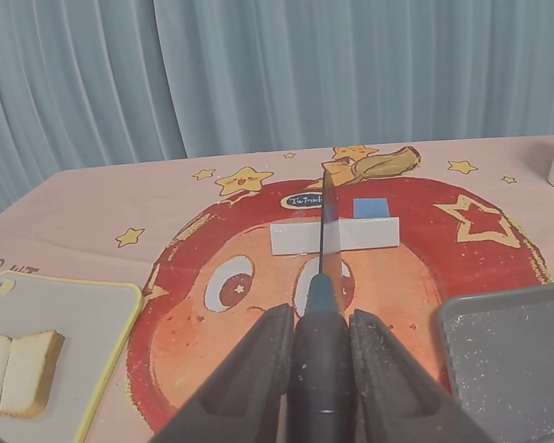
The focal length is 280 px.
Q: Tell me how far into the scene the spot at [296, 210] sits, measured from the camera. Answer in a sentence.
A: In this image, the depth of the spot at [296, 210] is roughly 31.7 centimeters.
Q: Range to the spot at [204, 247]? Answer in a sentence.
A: Along the camera's viewing axis, the spot at [204, 247] is 29.2 centimeters out.
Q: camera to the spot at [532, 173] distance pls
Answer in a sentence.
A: From where the picture was taken, the spot at [532, 173] is about 27.2 centimeters away.
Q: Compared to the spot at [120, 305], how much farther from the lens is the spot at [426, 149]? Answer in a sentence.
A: With the spot at [120, 305] set to zero depth, the spot at [426, 149] sits at 14.3 centimeters.
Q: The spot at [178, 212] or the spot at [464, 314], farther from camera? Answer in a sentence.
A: In this photo, of the spot at [178, 212] and the spot at [464, 314], the more distant one is the spot at [178, 212].
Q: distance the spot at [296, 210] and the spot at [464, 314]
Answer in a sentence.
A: The spot at [296, 210] and the spot at [464, 314] sit about 20.2 centimeters from each other.
